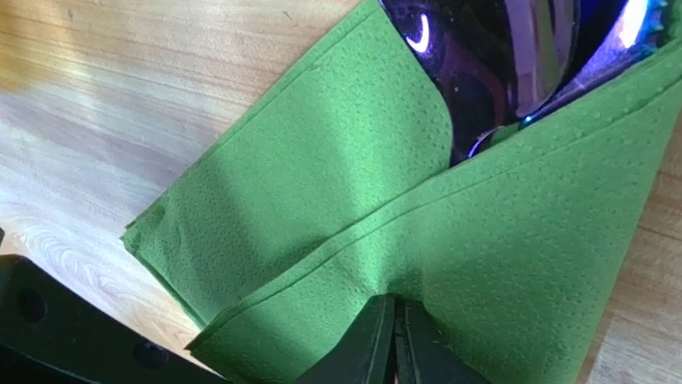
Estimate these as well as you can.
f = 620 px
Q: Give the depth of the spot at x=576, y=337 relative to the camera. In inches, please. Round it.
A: 4 in from the camera.
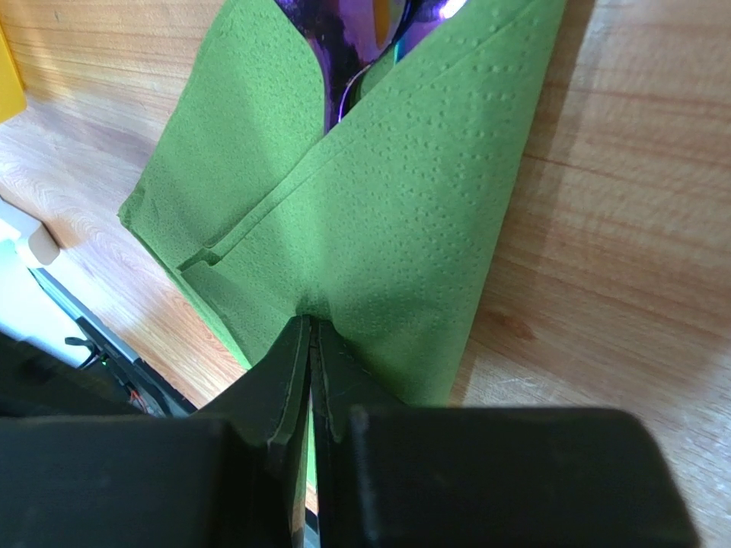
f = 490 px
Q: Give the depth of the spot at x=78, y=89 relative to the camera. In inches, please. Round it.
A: 7 in from the camera.
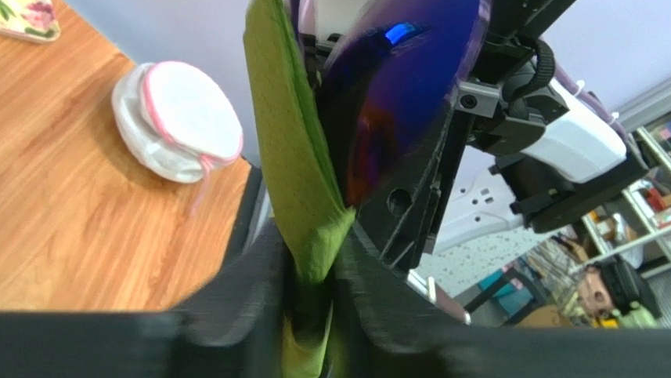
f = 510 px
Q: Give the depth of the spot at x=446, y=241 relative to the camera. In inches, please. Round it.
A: 22 in from the camera.
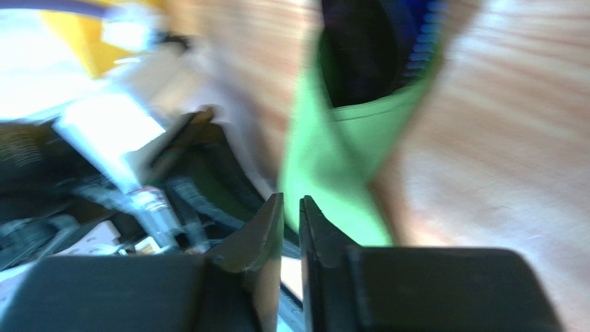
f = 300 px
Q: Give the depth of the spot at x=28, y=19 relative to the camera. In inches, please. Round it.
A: 13 in from the camera.
